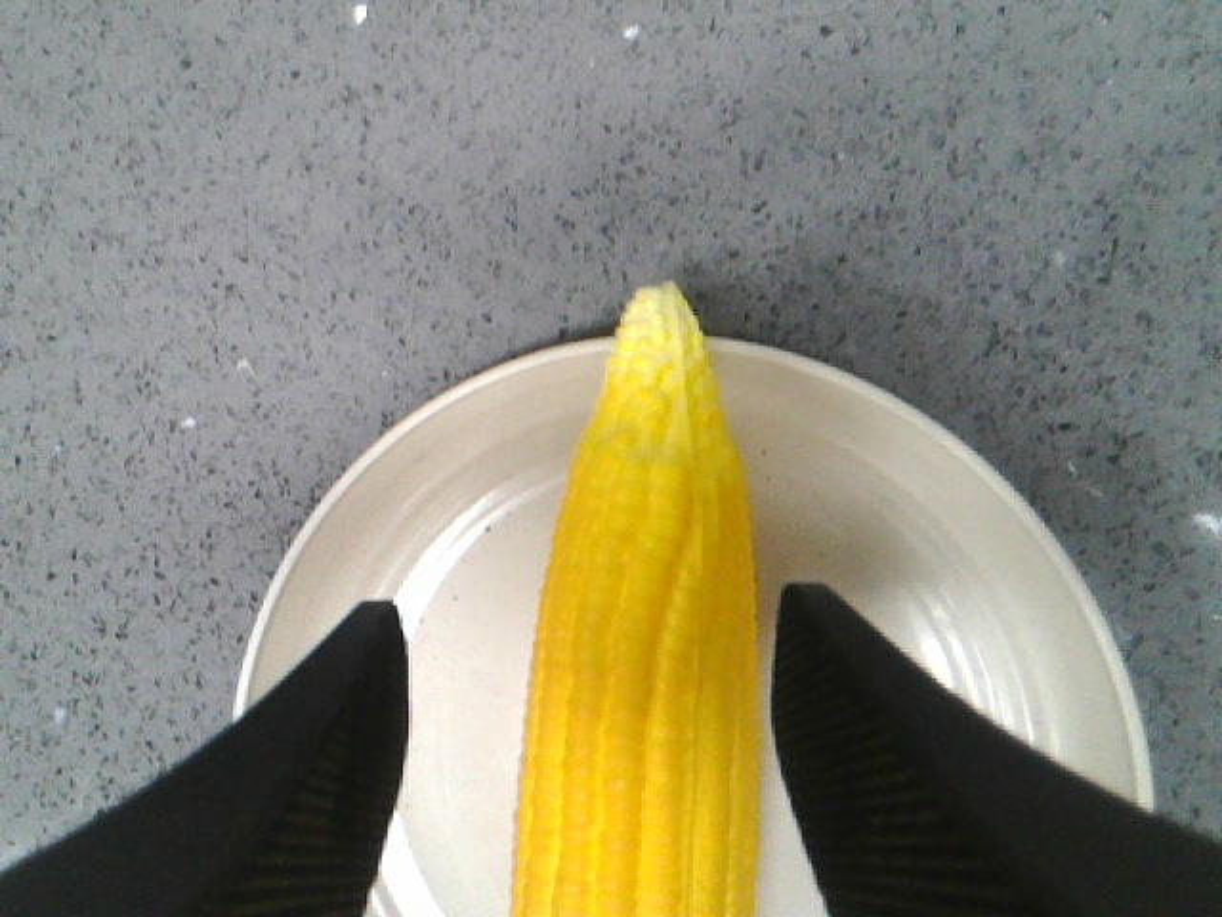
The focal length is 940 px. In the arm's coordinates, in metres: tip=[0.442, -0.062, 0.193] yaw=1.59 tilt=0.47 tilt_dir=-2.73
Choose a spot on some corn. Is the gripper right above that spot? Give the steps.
Corn: at (638, 793)
Going straight down, the gripper lands at: (636, 602)
Gap right in the image ≈ 0.001 m
Gap up in the image ≈ -0.031 m
Image right, in the arm's axes = (cos(yaw), sin(yaw)) = (cos(1.59), sin(1.59)) = (-0.019, 1.000)
Image up, in the arm's axes = (-sin(yaw), cos(yaw)) = (-1.000, -0.019)
Move = gap right × image right + gap up × image up = 0.001 × (-0.019, 1.000) + (-0.031) × (-1.000, -0.019) = (0.031, 0.002) m
New position = tip + move = (0.442, -0.062) + (0.031, 0.002) = (0.473, -0.060) m
Distance to move = √(0.031² + 0.002²) = 0.031 m
Lined up (within 0.02 m)? 0.031 ≥ 0.02, so no
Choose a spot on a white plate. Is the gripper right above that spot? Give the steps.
White plate: at (875, 507)
Going straight down, the gripper lands at: (636, 602)
Gap right in the image ≈ 0.046 m
Gap up in the image ≈ 0.016 m
Image right, in the arm's axes = (cos(yaw), sin(yaw)) = (cos(1.59), sin(1.59)) = (-0.019, 1.000)
Image up, in the arm's axes = (-sin(yaw), cos(yaw)) = (-1.000, -0.019)
Move = gap right × image right + gap up × image up = 0.046 × (-0.019, 1.000) + 0.016 × (-1.000, -0.019) = (-0.017, 0.046) m
New position = tip + move = (0.442, -0.062) + (-0.017, 0.046) = (0.425, -0.016) m
Distance to move = √((-0.017)² + 0.046²) = 0.049 m
Lined up (within 0.02 m)? 0.049 ≥ 0.02, so no
